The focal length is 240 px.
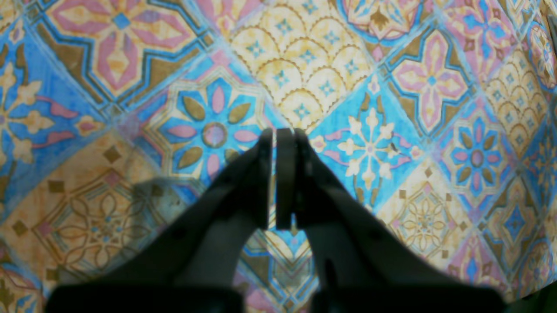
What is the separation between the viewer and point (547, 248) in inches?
10.03

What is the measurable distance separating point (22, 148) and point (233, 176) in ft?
0.452

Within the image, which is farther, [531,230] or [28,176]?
[531,230]

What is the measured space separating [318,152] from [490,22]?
0.230m

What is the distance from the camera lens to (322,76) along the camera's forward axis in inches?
7.16

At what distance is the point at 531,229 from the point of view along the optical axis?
0.810ft

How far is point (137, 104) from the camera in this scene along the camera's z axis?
0.147 meters

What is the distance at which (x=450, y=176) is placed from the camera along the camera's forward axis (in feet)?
0.712

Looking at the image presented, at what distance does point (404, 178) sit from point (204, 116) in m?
0.171

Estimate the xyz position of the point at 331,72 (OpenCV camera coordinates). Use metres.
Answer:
(0.037, -0.067, 0.184)

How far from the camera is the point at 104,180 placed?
142mm

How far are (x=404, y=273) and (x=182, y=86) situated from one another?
0.509ft

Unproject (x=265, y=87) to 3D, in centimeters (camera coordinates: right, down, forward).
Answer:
(-1.3, -5.1, 16.9)

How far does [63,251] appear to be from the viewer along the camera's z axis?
0.137 metres

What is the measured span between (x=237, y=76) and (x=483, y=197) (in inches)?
10.00

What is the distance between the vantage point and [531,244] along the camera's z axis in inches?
9.73

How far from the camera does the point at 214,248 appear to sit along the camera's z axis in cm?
6.9

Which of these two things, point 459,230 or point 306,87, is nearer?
point 306,87

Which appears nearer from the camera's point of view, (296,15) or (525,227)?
(296,15)

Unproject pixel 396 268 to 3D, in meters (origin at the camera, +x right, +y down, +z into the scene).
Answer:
(0.026, 0.025, 0.054)

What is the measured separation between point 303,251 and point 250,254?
0.040 meters
